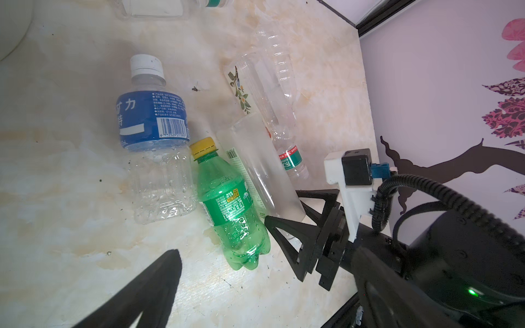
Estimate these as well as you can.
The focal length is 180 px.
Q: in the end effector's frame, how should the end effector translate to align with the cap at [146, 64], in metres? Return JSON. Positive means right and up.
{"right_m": -0.121, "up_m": 0.082}
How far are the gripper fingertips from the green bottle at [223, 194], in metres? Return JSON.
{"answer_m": 0.126}
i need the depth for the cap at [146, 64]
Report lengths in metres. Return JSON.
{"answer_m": 0.191}
